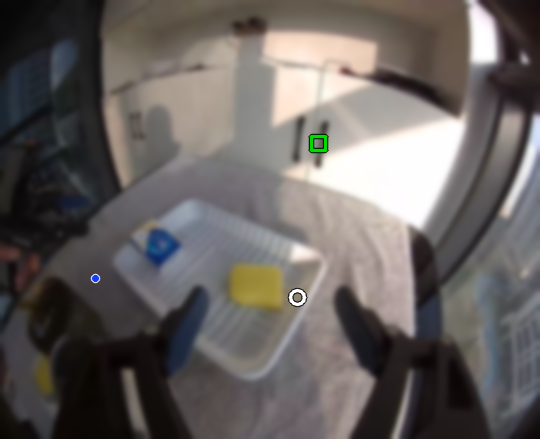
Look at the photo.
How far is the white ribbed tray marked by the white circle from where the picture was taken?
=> 10.3 in.
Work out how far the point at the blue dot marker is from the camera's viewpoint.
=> 9.9 in.
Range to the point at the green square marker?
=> 19.5 in.
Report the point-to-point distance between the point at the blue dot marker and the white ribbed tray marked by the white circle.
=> 13.1 in.
